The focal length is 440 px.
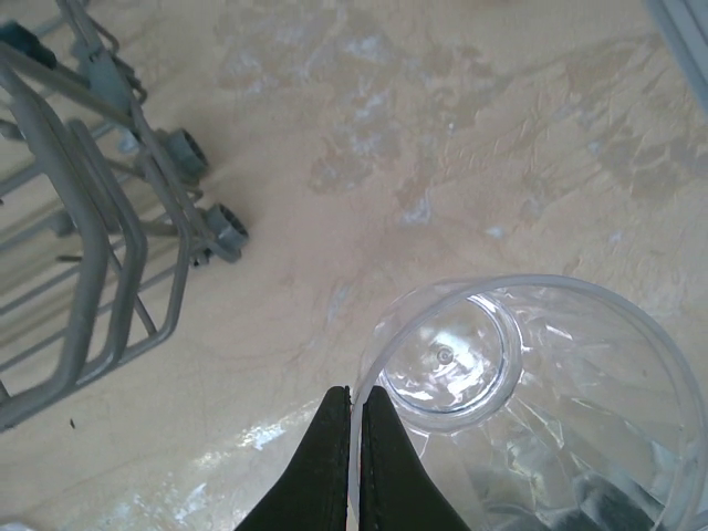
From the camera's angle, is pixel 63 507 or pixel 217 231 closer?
pixel 217 231

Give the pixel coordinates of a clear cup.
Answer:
[443,360]

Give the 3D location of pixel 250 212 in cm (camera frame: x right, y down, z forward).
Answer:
(-6.0, -2.9, 25.8)

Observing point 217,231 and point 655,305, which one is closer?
point 217,231

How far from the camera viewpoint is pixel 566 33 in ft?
0.826

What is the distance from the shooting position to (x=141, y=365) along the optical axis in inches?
10.27

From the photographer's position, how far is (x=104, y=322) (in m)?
0.258

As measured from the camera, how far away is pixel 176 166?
228mm

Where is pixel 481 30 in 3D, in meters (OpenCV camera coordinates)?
(0.076, -0.136, 0.253)

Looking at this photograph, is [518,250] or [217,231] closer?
[217,231]

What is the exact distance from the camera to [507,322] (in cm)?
15.1

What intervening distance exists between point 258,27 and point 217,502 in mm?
286

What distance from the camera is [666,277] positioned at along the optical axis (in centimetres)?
25.3

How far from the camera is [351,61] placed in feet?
0.836

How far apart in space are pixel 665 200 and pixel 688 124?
1.82 inches

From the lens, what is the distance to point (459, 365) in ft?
0.503

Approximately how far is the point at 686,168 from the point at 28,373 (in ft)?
1.349

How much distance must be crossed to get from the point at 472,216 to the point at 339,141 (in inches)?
3.54
